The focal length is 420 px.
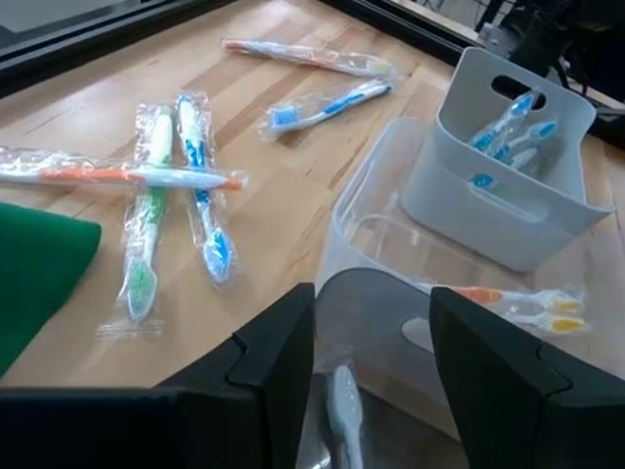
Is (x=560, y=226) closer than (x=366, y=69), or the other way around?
(x=560, y=226)

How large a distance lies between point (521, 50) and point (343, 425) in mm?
536

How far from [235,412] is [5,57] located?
1.203ft

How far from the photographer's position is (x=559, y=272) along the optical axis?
13.37 inches

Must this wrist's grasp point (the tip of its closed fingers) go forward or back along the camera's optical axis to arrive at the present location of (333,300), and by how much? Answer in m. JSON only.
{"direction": "forward", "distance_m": 0.077}

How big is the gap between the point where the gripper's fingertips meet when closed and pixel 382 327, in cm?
9.7

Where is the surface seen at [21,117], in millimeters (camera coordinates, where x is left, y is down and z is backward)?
(200, -80, -300)

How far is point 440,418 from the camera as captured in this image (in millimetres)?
227

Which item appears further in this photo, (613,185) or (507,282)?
(613,185)

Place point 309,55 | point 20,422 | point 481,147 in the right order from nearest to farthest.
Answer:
point 20,422 → point 481,147 → point 309,55

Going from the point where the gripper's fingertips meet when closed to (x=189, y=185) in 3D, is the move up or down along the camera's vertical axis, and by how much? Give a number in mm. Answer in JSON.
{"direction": "up", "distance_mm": 52}

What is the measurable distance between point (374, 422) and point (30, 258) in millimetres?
190

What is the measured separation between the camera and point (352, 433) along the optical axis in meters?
0.20

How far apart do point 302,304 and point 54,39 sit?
0.36 meters

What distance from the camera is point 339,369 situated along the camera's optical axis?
0.709 feet

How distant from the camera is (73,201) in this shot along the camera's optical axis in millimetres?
265

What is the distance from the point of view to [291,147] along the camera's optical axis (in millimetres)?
357

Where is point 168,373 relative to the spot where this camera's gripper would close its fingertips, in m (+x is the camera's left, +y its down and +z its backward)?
(0.087, 0.049, -0.103)

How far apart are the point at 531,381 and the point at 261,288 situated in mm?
209

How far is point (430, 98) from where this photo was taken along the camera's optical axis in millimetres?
489

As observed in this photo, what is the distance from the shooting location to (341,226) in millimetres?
203

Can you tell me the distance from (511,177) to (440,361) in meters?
0.21

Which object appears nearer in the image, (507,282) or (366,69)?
(507,282)

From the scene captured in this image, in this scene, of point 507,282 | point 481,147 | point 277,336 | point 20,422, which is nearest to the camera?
point 20,422

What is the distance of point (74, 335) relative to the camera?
0.21m

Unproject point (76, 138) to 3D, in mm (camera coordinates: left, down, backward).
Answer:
(164, -66, -301)

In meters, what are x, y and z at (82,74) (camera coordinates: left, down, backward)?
(0.184, -0.128, -0.348)
